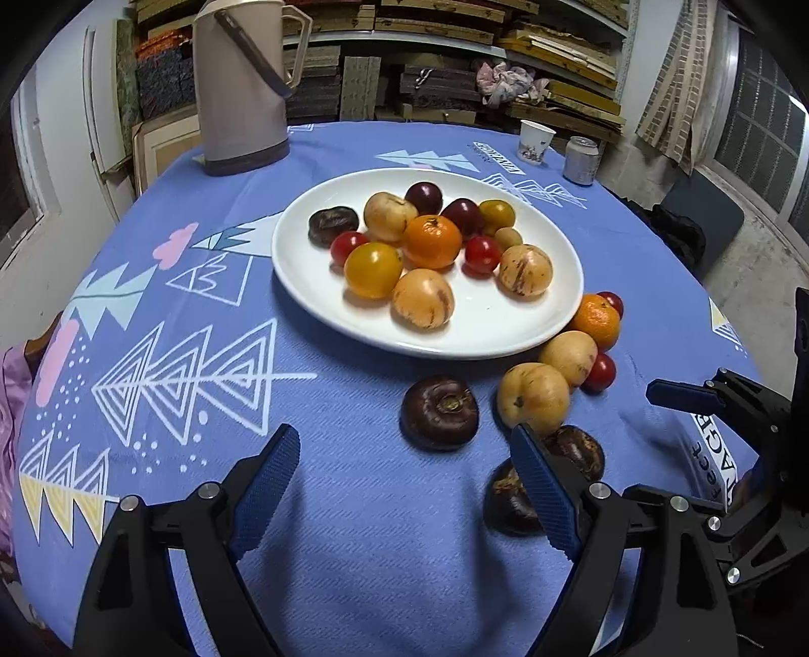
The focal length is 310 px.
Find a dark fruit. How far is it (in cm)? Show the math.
Location: (439, 407)
Edges: (400, 410), (478, 415)
Size in pixels = √((478 - 400)² + (415 - 410)²) = 78 px
Physical size ≈ 4.1 cm
Depth = focal length × physical size / size in pixels = 310 × 4.1 / 78 = 16.3 cm
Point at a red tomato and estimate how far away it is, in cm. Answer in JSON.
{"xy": [349, 240], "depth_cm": 21.7}
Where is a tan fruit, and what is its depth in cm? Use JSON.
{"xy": [571, 352], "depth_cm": 16.2}
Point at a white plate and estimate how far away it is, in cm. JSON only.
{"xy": [490, 325], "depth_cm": 21.3}
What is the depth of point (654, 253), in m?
0.35
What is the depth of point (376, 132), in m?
0.53
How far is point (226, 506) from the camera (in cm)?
6.7
